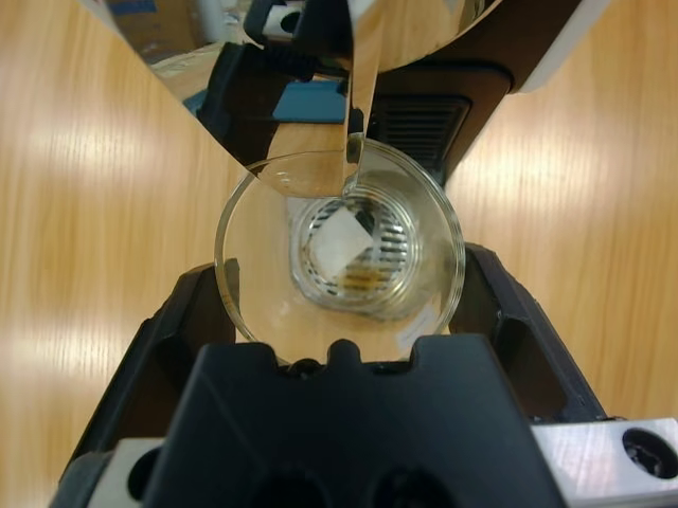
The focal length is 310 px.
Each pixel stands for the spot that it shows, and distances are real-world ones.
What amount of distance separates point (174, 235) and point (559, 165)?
24.8 cm

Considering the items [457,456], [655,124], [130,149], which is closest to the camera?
[457,456]

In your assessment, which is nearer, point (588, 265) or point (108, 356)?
point (588, 265)

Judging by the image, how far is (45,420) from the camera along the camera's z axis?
235 mm

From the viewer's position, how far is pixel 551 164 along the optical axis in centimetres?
18.2

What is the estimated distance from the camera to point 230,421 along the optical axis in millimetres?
48

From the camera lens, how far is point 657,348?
17.3cm

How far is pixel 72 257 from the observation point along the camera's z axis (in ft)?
0.753

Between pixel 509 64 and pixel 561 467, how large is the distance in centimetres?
7.9

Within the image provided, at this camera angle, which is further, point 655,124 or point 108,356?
point 108,356

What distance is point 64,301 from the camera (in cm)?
23.1

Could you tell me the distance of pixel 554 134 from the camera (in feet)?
0.596

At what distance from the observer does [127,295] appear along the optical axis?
0.223 meters

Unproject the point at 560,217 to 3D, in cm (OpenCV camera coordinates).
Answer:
(12.4, -3.3, 18.1)

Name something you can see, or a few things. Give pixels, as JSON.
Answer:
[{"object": "clear glass", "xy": [340, 246]}]

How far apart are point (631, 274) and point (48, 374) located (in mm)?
399

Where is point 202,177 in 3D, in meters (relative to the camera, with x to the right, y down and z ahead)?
(-0.097, -0.066, 0.214)

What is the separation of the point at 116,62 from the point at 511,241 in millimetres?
298
